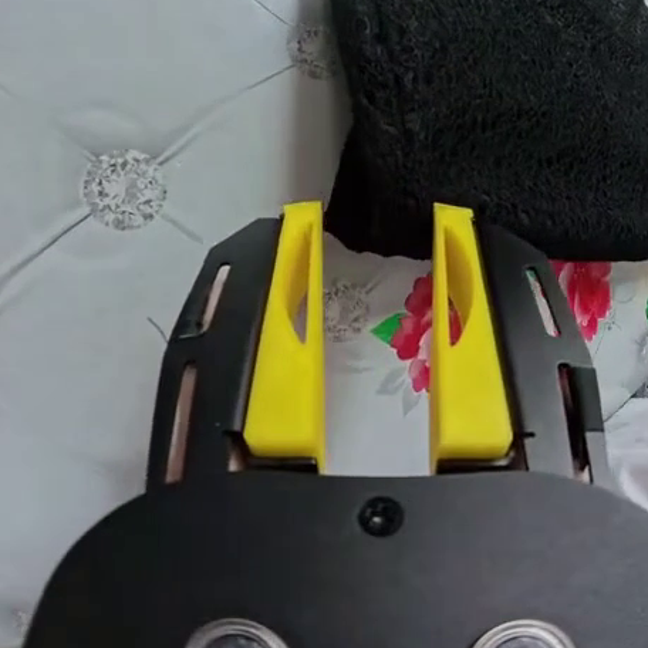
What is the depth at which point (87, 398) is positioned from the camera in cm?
18.8

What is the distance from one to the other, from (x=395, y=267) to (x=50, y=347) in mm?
203

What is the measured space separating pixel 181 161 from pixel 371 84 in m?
0.111

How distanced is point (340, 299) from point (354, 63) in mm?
139

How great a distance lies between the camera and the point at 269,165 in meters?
0.207

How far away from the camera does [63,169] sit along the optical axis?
0.163 meters

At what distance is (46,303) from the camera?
0.566 feet

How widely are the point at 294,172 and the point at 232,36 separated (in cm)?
8.7

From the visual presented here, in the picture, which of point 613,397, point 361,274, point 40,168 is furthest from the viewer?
point 613,397

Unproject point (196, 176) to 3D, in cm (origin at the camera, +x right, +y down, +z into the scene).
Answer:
(-6.8, -7.2, 19.2)

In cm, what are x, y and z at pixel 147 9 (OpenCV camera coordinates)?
(-10.4, -15.6, 15.8)

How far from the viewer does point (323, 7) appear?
198 mm

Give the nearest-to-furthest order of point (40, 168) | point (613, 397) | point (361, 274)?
point (40, 168) → point (361, 274) → point (613, 397)

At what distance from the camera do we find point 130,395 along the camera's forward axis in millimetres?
196

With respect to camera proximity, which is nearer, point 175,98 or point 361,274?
point 175,98

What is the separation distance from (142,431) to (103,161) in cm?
13.5

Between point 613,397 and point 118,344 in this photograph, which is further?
point 613,397

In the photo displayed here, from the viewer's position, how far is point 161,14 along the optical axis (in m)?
0.162

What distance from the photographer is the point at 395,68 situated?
7.55 inches

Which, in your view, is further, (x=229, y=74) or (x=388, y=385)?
(x=388, y=385)

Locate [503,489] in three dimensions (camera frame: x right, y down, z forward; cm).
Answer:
(2.6, 2.7, 5.6)

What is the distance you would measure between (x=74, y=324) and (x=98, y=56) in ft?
0.434

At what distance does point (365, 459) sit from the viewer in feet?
0.859
